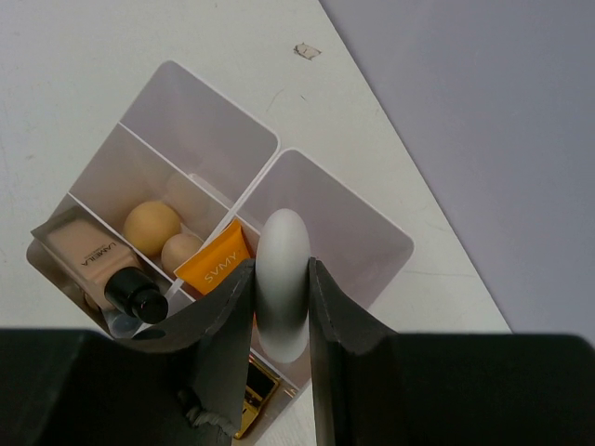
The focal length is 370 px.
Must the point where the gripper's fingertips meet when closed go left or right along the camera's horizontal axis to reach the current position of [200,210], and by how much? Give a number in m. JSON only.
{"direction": "left", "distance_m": 0.059}

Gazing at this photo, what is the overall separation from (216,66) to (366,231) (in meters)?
0.28

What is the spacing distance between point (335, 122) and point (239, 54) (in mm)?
135

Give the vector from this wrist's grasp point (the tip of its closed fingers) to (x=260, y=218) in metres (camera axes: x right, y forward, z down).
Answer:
(-0.018, 0.091, -0.023)

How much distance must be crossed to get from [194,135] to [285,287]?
17.7 centimetres

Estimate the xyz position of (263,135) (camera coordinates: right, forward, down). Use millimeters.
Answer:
(-21, 219, -56)

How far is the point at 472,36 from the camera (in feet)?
0.91

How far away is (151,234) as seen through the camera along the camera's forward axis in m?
0.27

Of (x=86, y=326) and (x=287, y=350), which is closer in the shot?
(x=287, y=350)

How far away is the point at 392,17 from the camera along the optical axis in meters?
0.35

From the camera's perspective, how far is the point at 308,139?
38.0 cm

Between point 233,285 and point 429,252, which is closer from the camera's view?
point 233,285

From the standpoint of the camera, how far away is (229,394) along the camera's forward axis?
8.7 centimetres

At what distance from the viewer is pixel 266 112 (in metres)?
0.38

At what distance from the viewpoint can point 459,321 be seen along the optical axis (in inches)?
12.99

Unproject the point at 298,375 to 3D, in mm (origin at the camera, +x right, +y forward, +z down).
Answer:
(1, 210, 85)

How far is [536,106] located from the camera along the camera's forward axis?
0.818ft

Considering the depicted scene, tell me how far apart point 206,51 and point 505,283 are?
38.9 cm

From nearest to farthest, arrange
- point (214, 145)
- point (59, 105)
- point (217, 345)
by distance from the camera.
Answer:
point (217, 345) < point (214, 145) < point (59, 105)

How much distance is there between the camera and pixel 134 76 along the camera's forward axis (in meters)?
0.38

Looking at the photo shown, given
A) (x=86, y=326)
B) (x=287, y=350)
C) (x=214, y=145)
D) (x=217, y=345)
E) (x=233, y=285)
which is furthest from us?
(x=86, y=326)

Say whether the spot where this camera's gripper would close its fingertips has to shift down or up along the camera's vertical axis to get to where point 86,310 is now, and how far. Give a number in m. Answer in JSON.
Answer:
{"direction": "down", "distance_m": 0.034}

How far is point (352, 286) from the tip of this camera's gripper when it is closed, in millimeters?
99

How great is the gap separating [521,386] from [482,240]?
0.34m

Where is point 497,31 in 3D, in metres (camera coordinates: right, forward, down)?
(0.143, 0.257, -0.141)

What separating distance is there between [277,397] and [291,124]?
263 mm

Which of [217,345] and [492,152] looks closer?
[217,345]
